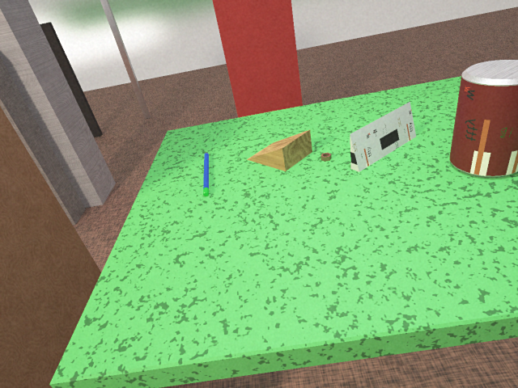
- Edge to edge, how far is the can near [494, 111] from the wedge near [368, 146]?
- About 2.5 inches
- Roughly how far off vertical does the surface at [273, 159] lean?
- About 0 deg
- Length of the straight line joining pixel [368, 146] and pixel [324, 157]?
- About 2.4 inches
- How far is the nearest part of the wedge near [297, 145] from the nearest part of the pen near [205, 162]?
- About 2.3 inches
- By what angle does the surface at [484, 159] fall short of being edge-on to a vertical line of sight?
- About 0 deg
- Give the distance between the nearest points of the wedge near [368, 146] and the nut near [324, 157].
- About 1.5 inches
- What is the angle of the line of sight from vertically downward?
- About 57 deg
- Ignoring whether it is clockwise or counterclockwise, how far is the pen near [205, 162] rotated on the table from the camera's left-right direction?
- About 83 deg
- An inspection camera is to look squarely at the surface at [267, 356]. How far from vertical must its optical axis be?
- About 89 deg
